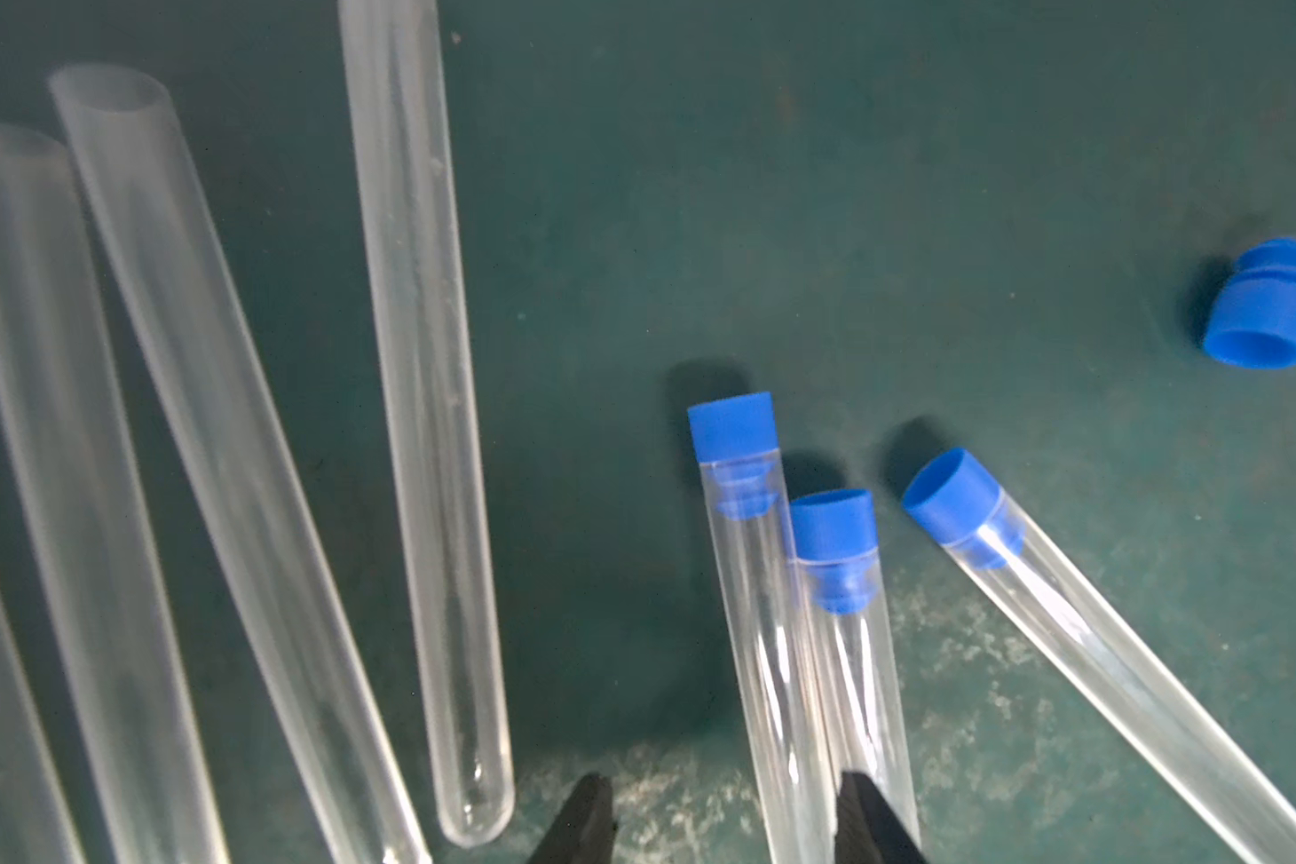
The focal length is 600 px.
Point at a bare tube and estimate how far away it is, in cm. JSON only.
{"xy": [107, 566], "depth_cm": 10.8}
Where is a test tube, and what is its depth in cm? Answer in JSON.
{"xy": [960, 503], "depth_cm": 10.8}
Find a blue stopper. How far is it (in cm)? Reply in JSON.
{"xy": [1268, 304], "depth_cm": 10.9}
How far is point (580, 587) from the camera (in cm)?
11.5
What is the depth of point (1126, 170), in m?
0.115
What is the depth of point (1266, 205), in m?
0.118
